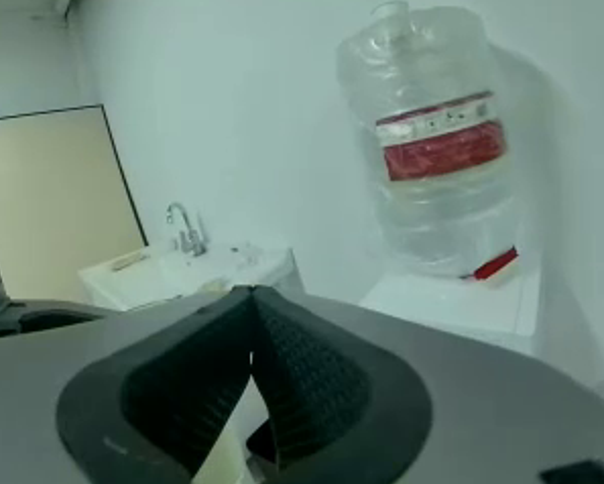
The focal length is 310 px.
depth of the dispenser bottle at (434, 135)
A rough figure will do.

0.4 meters

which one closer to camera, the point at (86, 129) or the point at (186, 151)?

the point at (186, 151)

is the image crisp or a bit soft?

a bit soft and blurry

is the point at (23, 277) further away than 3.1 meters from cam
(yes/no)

no

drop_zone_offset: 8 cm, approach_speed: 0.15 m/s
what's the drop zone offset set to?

8 cm

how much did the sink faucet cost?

can't tell from a photo

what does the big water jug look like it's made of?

clear plastic

